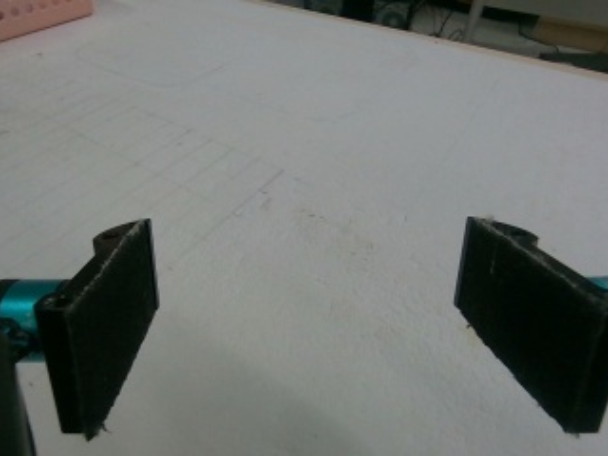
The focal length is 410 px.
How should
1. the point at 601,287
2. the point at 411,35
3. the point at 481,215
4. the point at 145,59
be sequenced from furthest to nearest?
the point at 411,35
the point at 145,59
the point at 481,215
the point at 601,287

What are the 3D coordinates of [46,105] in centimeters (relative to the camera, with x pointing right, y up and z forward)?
(-19.9, 9.5, 29.9)

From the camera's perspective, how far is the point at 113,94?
316 mm

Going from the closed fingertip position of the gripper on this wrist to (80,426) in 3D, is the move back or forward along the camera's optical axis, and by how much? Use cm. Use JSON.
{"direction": "back", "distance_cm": 4.6}

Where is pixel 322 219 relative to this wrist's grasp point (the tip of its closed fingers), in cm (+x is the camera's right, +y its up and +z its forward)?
(1.1, 1.3, 10.9)

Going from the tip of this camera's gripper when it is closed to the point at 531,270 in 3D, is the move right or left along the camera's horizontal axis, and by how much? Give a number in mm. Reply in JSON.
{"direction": "right", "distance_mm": 45}

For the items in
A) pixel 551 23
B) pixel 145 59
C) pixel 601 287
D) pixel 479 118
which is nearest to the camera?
pixel 601 287

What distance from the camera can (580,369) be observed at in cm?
7.1

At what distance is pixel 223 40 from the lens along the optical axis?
40.6cm

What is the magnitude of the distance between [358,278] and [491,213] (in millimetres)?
91

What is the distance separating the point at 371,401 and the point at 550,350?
0.089 meters

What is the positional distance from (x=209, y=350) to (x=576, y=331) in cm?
12.7

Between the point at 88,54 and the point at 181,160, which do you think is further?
the point at 88,54

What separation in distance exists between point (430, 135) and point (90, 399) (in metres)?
0.269

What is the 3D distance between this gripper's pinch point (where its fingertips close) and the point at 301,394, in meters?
0.066

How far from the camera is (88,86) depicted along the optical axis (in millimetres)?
325

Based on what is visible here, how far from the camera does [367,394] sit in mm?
155

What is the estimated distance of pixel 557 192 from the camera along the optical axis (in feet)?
0.828

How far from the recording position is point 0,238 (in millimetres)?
198

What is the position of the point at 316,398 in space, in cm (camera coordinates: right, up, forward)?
(0.4, -6.2, 15.2)

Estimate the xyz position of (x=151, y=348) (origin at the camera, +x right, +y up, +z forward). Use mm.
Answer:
(-62, -49, 161)

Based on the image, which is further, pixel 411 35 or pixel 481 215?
pixel 411 35

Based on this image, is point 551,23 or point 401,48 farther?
point 551,23

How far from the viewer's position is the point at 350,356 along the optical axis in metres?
0.166

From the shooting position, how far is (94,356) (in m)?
0.071

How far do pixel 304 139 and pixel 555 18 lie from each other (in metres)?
2.230

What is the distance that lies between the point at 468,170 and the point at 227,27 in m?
0.308
